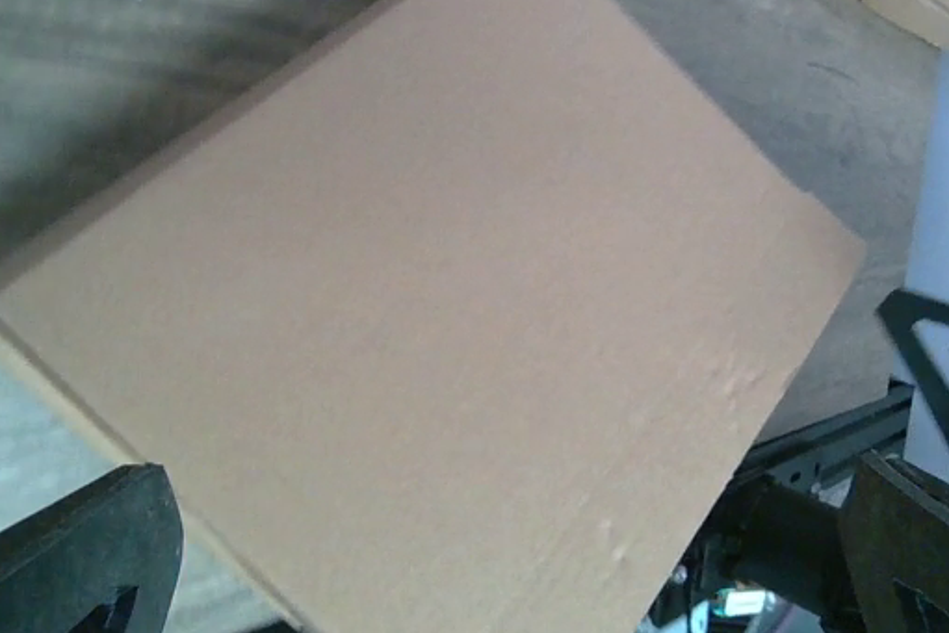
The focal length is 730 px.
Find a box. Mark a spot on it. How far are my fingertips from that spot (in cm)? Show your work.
Where the fingertips would meet: at (511, 503), depth ≈ 9.5 cm
Box: at (452, 320), depth ≈ 18.8 cm
Ahead = object depth − fingertip depth = 18.8 − 9.5 = 9.3 cm
Right of the fingertips ≈ -1.5 cm
Down from the fingertips ≈ -1.4 cm
Total distance = √(ahead² + right² + down²) = √(9.3² + (-1.5)² + (-1.4)²) = 9.5 cm
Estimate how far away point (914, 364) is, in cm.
29.3
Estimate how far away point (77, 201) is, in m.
0.190
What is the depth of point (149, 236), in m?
0.169
